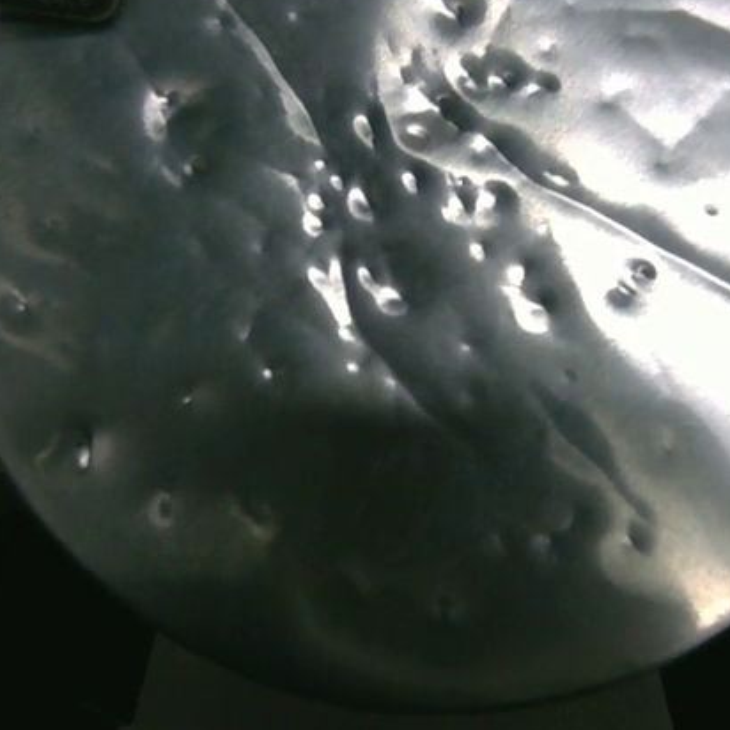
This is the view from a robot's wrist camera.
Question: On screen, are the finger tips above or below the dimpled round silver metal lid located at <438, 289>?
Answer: Below.

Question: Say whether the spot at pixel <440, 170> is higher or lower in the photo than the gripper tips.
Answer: Higher.

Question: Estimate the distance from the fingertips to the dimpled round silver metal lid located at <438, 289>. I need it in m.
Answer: Approximately 0.094 m.

